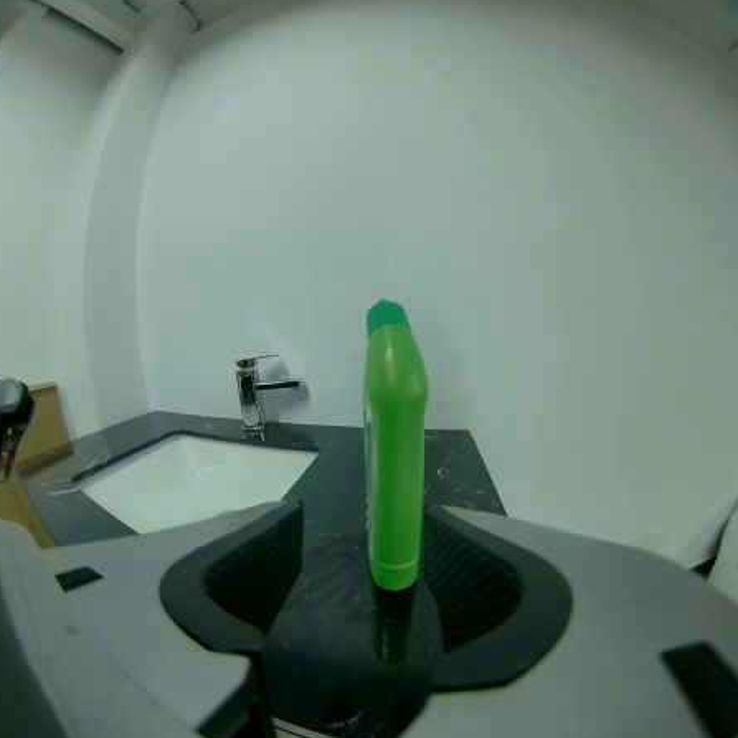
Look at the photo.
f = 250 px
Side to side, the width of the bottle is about 3.7 centimetres.
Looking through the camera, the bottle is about 15.0 centimetres away.
